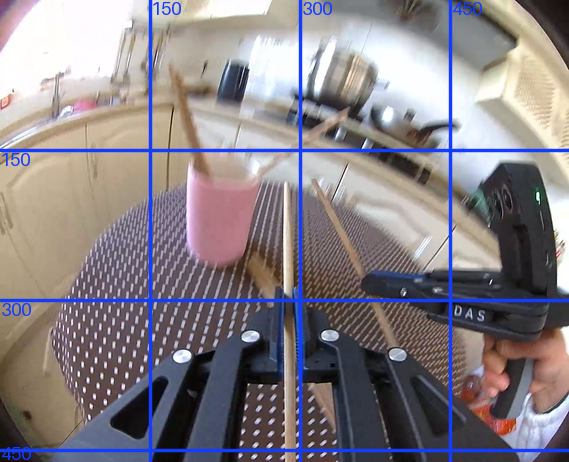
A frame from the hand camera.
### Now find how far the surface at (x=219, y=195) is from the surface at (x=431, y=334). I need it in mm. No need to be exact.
349 mm.

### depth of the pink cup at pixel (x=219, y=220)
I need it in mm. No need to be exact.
226 mm.

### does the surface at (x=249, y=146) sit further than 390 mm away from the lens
Yes.

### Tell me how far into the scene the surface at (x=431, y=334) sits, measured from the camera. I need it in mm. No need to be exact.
257 mm.

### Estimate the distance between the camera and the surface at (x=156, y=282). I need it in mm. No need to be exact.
212 mm.

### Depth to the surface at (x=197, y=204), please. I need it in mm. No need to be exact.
217 mm.

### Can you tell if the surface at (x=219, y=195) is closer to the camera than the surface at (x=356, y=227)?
Yes.

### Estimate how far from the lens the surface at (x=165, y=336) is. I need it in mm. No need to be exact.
169 mm.

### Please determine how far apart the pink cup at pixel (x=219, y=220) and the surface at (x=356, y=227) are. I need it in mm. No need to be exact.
306 mm.

